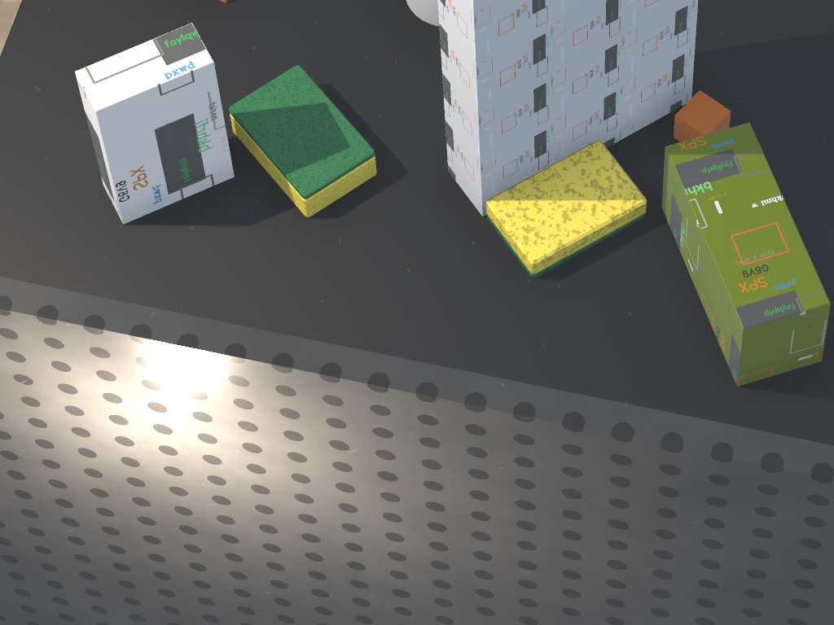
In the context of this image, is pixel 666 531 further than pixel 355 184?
No

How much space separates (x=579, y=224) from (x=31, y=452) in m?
0.620

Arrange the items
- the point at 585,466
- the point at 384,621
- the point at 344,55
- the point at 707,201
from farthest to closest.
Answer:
the point at 344,55, the point at 707,201, the point at 384,621, the point at 585,466

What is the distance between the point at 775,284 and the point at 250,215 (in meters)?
0.431

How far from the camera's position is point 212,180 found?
2.368 metres

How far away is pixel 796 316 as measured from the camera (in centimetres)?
219.8

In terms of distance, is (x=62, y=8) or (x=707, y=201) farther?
(x=62, y=8)

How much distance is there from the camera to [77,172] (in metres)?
2.388

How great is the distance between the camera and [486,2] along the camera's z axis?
211.1 centimetres

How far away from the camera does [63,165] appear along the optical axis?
7.848 ft

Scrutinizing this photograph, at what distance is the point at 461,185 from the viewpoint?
2.361m

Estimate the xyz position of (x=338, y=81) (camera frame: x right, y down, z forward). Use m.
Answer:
(-0.064, -0.188, 2.421)

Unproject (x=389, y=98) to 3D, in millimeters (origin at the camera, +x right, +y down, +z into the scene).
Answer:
(-22, -173, 2411)

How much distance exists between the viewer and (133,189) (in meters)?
2.327

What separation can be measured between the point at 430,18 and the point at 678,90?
0.218 metres

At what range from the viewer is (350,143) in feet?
7.711

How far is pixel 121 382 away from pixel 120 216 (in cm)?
65.2
